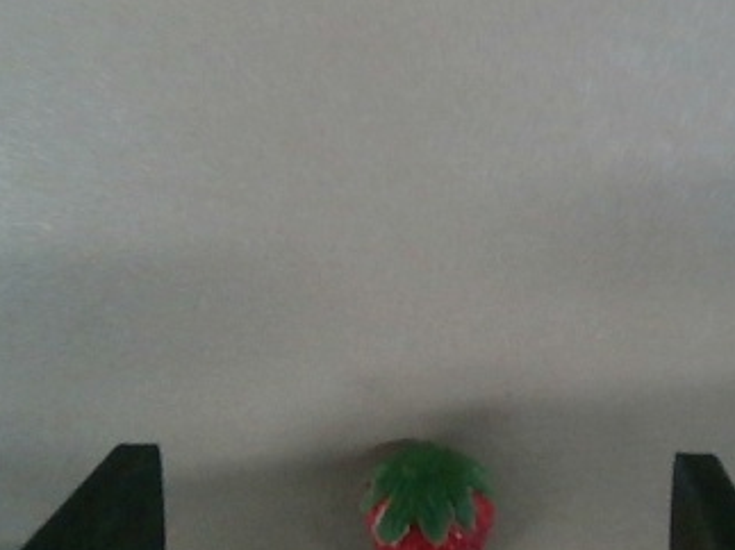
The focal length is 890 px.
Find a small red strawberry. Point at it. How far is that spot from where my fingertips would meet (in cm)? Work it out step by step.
Where the fingertips would meet: pixel (418, 504), depth ≈ 16.4 cm
Small red strawberry: pixel (428, 507), depth ≈ 20.1 cm
Ahead = object depth - fingertip depth = 20.1 - 16.4 = 3.7 cm
Right of the fingertips ≈ 0.0 cm
Down from the fingertips ≈ 1.5 cm
Total distance = √(ahead² + right² + down²) = √(3.7² + 0.0² + 1.5²) = 4.0 cm
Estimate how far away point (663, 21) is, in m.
0.23
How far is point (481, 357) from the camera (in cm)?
22.4
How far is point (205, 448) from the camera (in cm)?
21.8
